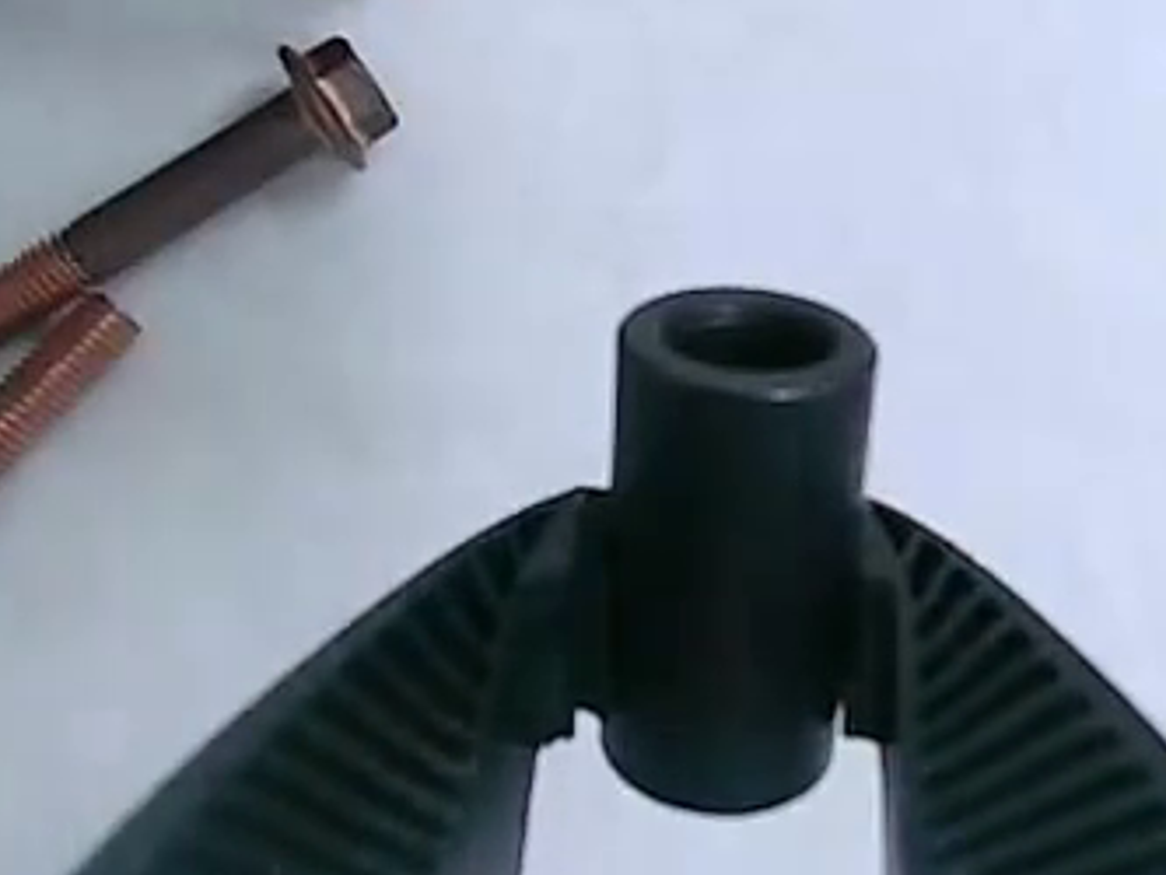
(1) For the black sleeve, is its width over 5 cm?
Solution: no
(2) How long is it, the black sleeve? No need to be exact. Reply in plain English.
Solution: The physical length of the black sleeve comes to roughly 4 cm.
